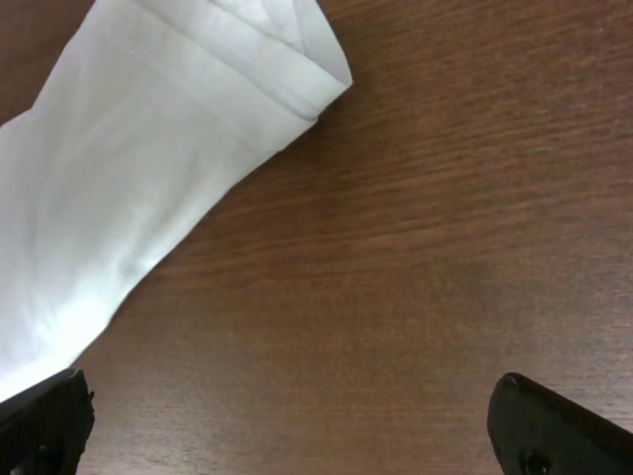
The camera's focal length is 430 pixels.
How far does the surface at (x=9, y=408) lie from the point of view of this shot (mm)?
69
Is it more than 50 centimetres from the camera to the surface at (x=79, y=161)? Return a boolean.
False
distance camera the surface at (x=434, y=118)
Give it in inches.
6.7
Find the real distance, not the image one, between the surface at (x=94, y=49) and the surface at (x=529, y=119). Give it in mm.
197
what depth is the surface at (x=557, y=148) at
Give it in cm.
15.9
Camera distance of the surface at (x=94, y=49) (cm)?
20.1
